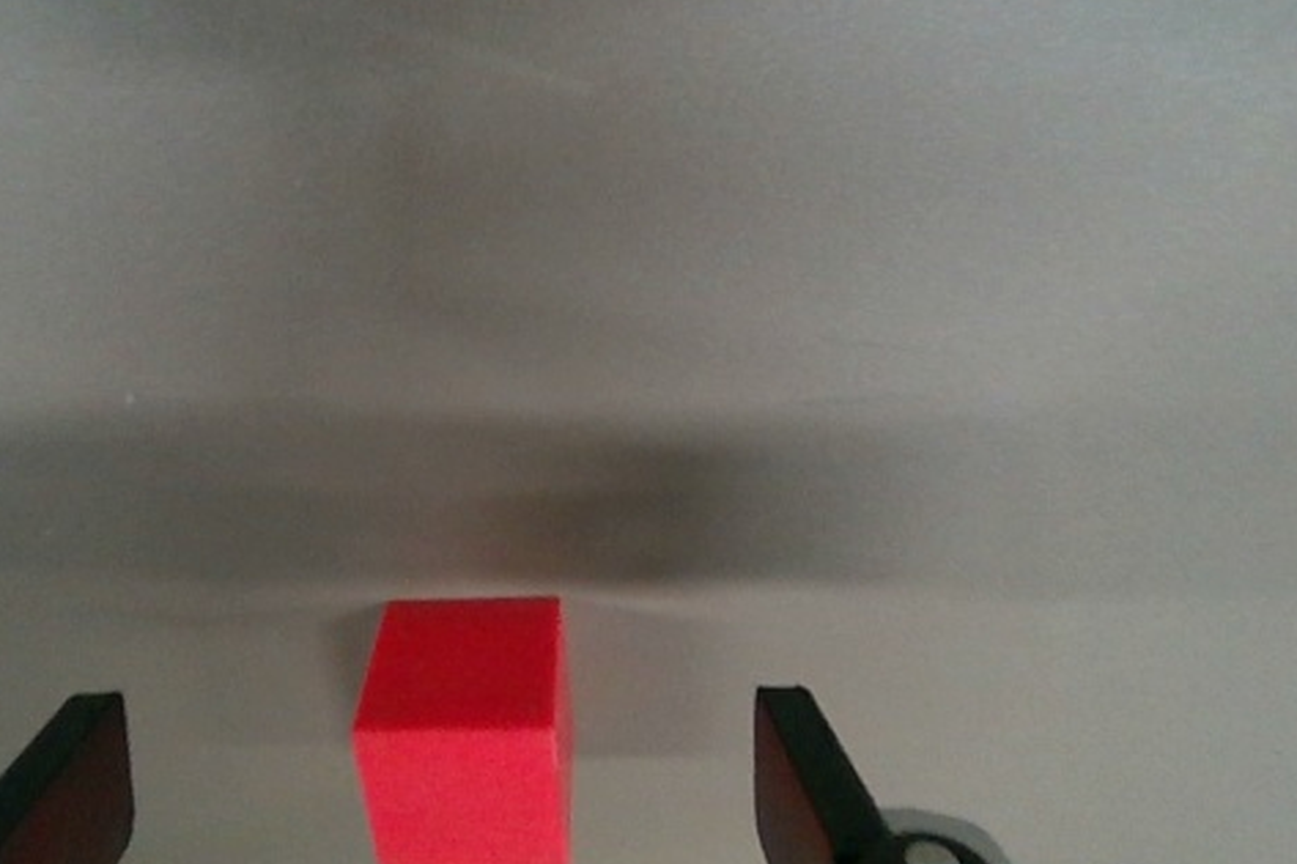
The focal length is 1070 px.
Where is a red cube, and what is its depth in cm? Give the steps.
Location: (462, 720)
Edges: (355, 735), (568, 735)
Apparent size = 568 - 355 = 213 px
Real size ≈ 3.7 cm
Distance = focal length · real size / apparent size = 1070 · 3.7 / 213 = 18.6 cm
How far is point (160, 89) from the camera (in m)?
0.172
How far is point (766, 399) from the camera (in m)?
0.188
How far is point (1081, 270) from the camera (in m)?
0.174
